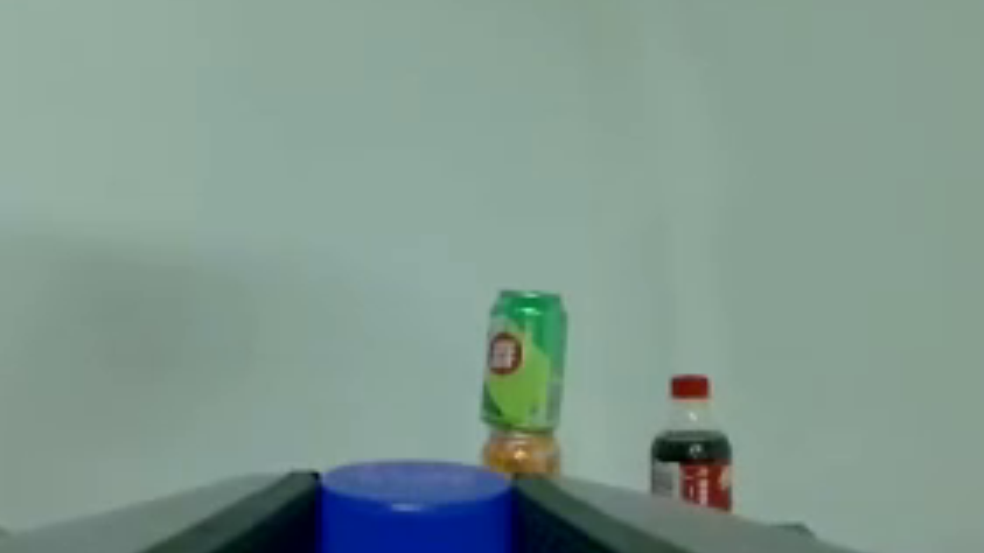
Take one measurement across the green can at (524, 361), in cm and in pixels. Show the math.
True size: about 10.6 cm
Endpoints: (519, 428), (531, 292)
Size in pixels = sqrt((531 - 519)^2 + (428 - 292)^2) = 137 px
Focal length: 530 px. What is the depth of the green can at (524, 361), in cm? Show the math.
Distance from the camera = focal length * true size / size in pixels = 530 * 10.6 / 137 = 41.0 cm
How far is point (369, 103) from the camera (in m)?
0.687
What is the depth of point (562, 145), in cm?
82.9
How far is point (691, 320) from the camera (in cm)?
67.3
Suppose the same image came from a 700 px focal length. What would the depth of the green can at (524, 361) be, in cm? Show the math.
Distance from the camera = focal length * true size / size in pixels = 700 * 10.6 / 137 = 54.2 cm
